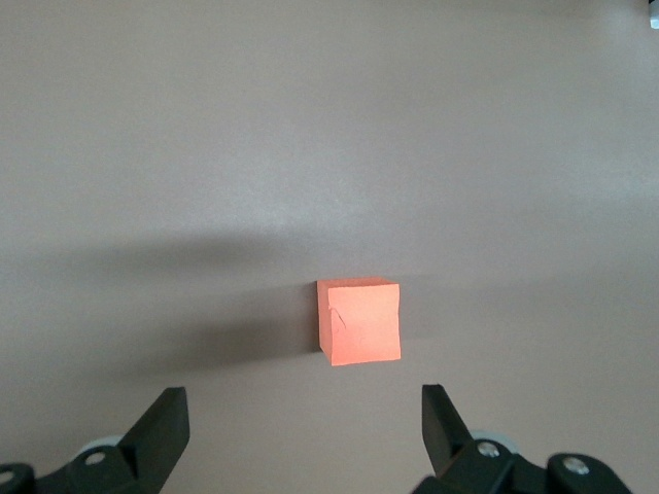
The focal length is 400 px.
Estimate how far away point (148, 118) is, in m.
0.328
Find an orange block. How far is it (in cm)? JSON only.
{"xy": [357, 308], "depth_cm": 31.1}
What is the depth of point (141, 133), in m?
0.327
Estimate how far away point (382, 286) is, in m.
0.315
